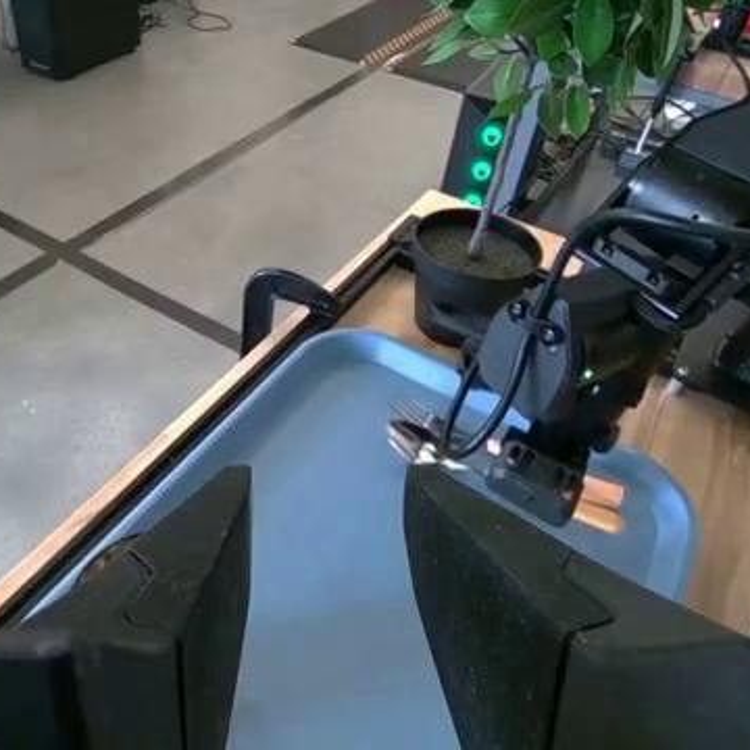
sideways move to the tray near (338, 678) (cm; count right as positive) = +3
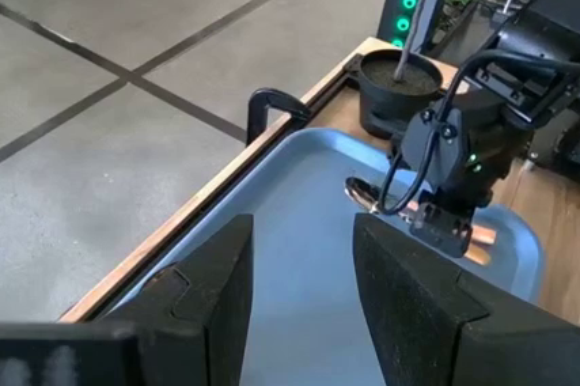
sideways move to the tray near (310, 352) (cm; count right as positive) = +3
